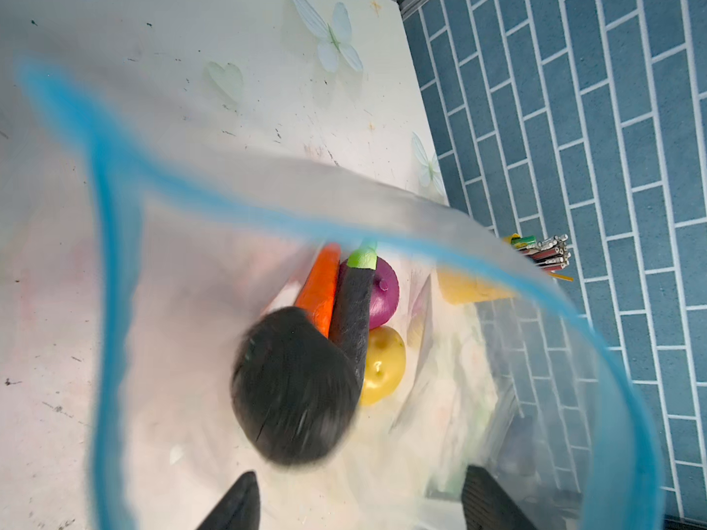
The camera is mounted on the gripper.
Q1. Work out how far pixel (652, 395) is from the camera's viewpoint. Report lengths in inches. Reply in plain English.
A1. In camera coordinates, pixel (652, 395) has a depth of 22 inches.

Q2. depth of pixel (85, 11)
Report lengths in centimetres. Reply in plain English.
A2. The distance from the camera to pixel (85, 11) is 24 centimetres.

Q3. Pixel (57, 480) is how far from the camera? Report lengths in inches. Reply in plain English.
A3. Pixel (57, 480) lies at roughly 7 inches from the camera.

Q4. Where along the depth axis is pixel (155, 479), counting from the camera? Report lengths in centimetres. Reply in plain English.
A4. The estimated depth of pixel (155, 479) from the camera is 21 centimetres.

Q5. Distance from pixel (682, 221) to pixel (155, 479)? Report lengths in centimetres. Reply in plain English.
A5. From pixel (155, 479) to pixel (682, 221) it is 70 centimetres.

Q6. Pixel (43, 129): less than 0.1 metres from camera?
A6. No.

